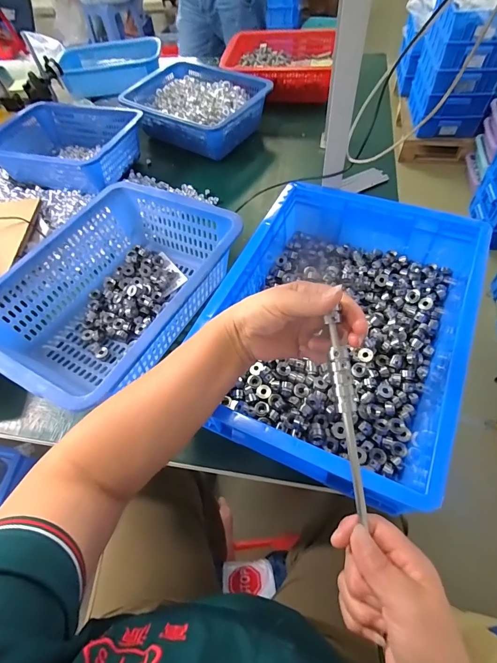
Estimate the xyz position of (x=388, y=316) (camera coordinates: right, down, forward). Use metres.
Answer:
(0.206, -0.022, 0.515)

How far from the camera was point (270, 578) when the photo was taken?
0.592m

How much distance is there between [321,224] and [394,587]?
1.710 ft

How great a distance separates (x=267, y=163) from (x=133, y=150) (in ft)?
1.018

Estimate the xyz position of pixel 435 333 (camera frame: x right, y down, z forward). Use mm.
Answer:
(266, 2, 498)

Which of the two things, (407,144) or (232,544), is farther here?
(407,144)

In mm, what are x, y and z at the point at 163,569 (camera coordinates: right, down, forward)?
(-136, 379, 559)

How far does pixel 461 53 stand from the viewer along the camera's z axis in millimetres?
1656

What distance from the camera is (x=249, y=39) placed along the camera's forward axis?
98.3 cm

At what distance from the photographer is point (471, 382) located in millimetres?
1329

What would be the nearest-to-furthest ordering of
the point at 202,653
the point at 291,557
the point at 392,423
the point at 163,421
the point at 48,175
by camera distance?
the point at 202,653 → the point at 163,421 → the point at 392,423 → the point at 291,557 → the point at 48,175

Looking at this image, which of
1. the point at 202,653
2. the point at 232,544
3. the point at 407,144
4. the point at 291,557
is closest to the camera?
the point at 202,653

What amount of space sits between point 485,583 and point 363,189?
114.4 centimetres

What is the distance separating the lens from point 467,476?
1.152 meters

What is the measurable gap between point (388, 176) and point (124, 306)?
0.594m

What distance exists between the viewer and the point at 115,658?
212 millimetres

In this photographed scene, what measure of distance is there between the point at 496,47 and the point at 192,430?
2233mm

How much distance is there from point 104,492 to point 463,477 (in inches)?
48.79

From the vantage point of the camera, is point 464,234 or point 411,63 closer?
point 464,234

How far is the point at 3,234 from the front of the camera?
652 millimetres

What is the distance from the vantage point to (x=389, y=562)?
0.269 m

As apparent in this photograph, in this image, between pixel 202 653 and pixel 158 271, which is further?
pixel 158 271

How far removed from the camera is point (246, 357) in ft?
1.185
